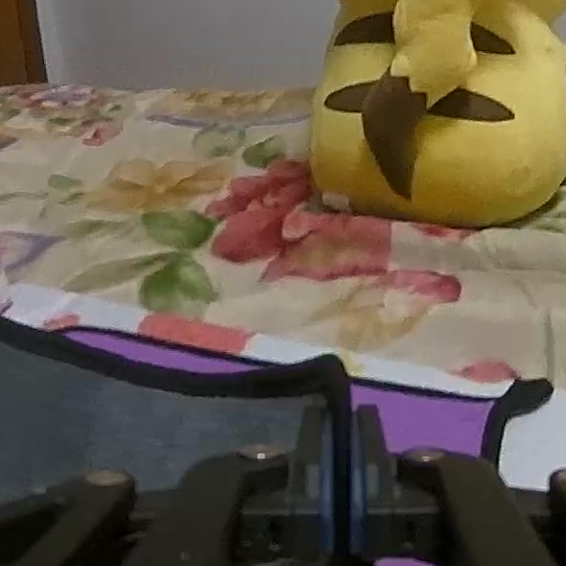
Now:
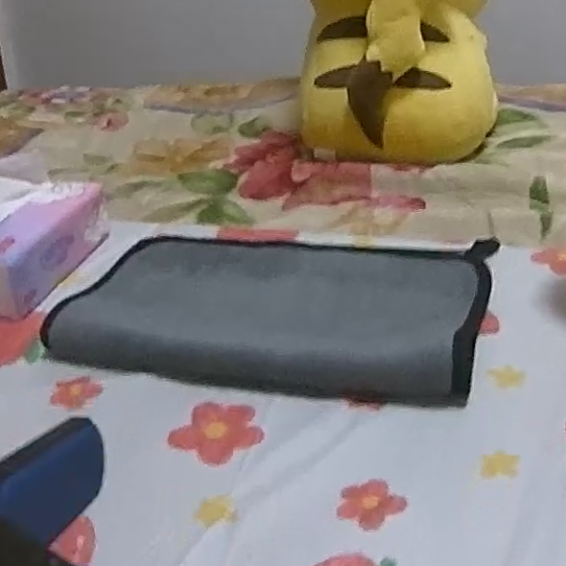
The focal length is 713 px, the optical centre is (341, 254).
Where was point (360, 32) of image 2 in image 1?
[386, 34]
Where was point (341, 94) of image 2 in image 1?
[355, 121]
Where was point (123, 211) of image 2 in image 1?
[56, 265]
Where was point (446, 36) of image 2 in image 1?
[510, 46]
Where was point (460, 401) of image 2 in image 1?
out of view
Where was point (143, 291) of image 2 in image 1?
hidden
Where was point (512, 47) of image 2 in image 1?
out of view
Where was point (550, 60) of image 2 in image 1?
out of view
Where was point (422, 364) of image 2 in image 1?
out of view
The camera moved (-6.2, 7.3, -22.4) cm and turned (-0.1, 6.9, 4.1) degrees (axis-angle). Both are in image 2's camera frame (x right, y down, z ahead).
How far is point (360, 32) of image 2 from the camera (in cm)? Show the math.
Match in image 1: (386, 34)
Lens distortion: too large to triangulate
Depth by eye ≈ 77.8 cm
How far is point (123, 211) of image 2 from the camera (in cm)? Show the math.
Match in image 1: (56, 265)
Lens distortion: too large to triangulate
Depth by eye ≈ 75.4 cm
